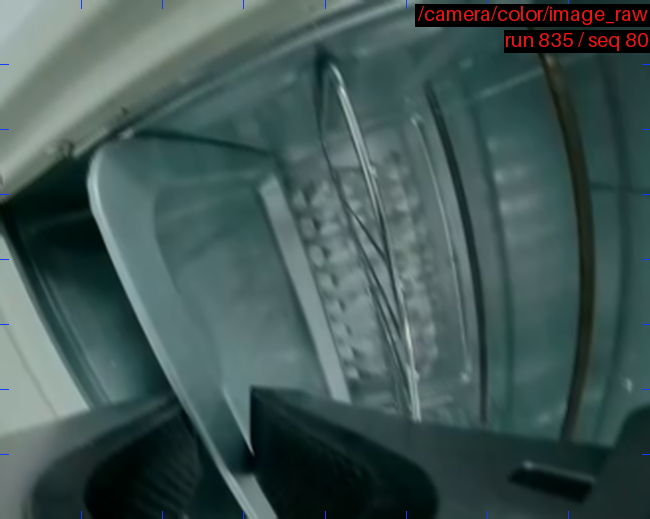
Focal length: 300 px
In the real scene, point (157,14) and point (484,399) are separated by 14.8 in, point to point.
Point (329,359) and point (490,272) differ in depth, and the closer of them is point (490,272).
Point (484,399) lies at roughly 11.8 in from the camera.
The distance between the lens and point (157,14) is 1.4 in.
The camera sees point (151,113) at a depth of 2.7 in.
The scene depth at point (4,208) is 2.4 in.
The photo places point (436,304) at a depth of 12.6 in.
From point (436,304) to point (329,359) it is 4.9 in.
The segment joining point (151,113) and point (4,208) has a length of 2.5 in.
